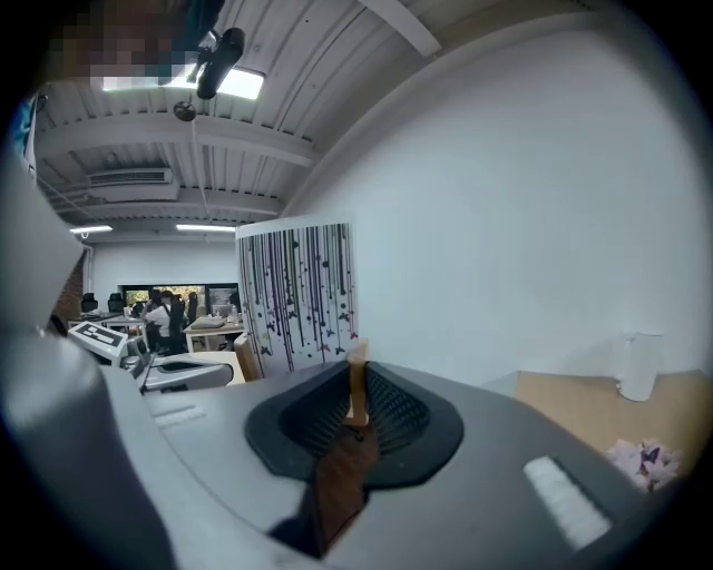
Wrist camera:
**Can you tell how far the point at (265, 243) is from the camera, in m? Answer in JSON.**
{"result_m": 0.113}

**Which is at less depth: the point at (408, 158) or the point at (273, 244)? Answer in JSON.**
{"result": "point at (273, 244)"}

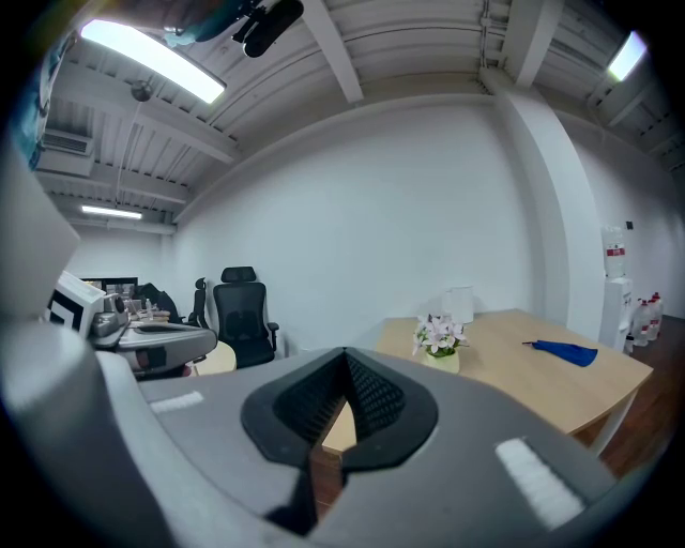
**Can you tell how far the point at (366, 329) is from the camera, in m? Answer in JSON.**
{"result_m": 1.215}

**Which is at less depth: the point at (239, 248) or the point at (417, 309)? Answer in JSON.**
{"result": "point at (417, 309)"}

